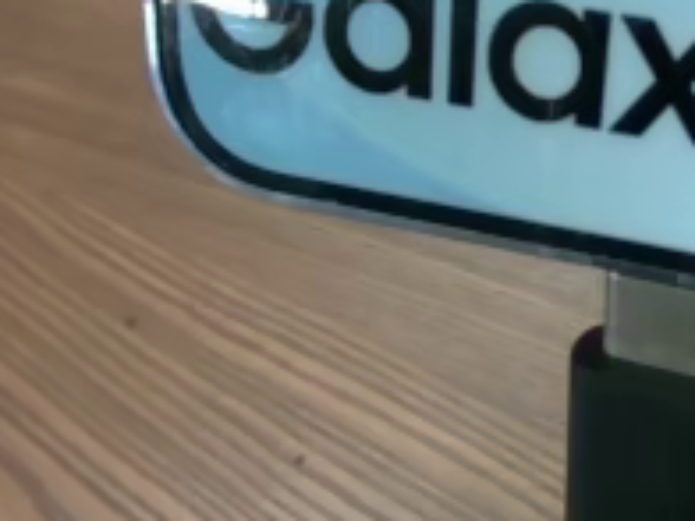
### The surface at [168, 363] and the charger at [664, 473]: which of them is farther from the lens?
the surface at [168, 363]

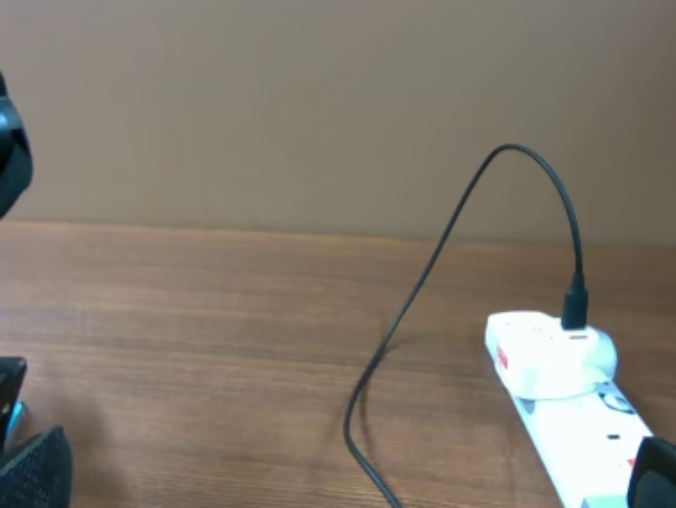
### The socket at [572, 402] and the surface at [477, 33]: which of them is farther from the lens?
the surface at [477, 33]

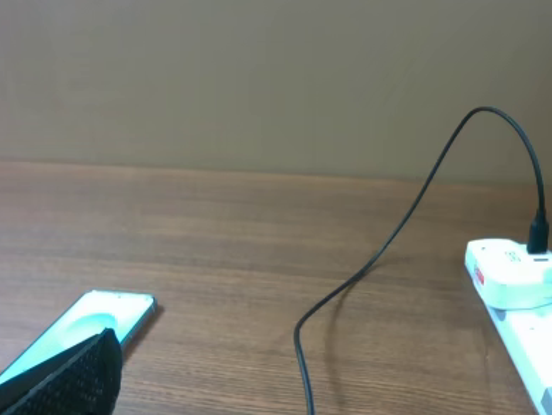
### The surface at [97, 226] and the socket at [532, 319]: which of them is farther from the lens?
the surface at [97, 226]

